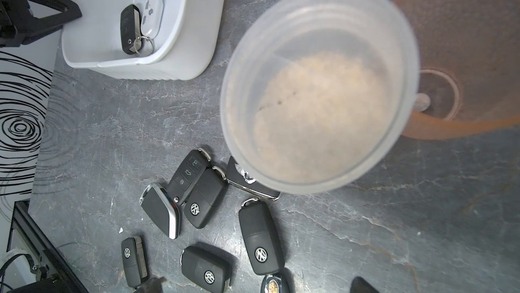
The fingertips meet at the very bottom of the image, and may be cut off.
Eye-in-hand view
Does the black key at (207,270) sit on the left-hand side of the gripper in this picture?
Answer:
yes
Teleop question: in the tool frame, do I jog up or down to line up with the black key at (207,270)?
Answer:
down
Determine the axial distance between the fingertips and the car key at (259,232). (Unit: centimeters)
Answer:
~8.0 centimeters
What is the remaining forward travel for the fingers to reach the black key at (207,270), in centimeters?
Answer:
~8.1 centimeters
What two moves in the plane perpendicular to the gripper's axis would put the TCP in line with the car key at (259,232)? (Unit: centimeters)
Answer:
0.2 centimeters right, 4.3 centimeters down
